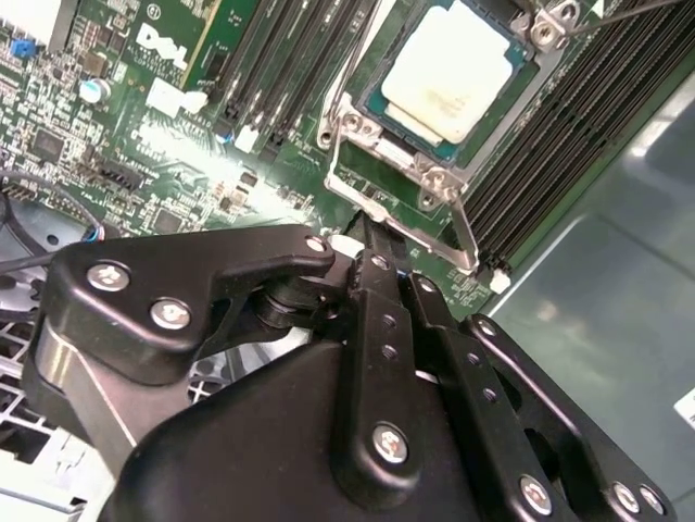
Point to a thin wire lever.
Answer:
(466,223)

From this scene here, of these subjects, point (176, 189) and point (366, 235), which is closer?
point (366, 235)

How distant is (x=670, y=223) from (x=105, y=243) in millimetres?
188

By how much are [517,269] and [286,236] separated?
151 millimetres

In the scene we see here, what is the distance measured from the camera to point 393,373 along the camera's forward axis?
0.254 ft

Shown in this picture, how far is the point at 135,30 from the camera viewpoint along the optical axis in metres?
0.168

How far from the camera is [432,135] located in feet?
0.605

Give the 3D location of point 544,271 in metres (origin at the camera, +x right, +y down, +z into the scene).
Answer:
(0.097, 0.006, 0.210)

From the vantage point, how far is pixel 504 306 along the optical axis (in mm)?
223

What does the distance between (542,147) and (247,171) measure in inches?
5.28

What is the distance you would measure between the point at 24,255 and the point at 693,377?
0.271m

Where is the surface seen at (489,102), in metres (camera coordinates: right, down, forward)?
(0.060, -0.065, 0.178)

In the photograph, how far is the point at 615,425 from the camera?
5.67 inches

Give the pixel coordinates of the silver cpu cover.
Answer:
[447,74]

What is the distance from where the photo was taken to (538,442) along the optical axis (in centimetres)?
9.9

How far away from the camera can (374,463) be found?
2.26 inches

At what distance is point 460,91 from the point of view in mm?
176

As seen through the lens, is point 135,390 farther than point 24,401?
No

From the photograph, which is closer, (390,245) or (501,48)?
(390,245)
